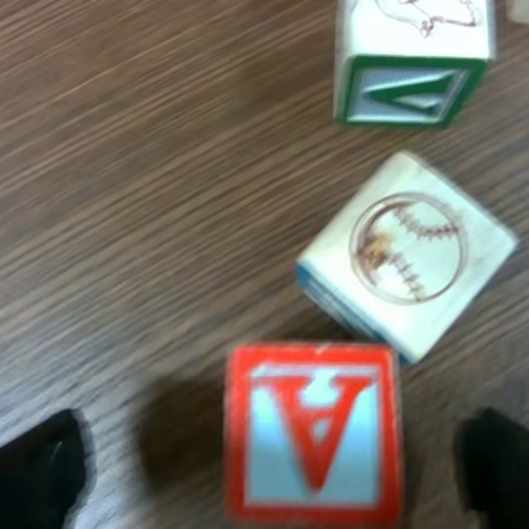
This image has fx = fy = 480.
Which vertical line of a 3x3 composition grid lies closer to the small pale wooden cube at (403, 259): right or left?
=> right
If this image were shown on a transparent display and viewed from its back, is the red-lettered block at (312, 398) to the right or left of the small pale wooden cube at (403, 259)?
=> right
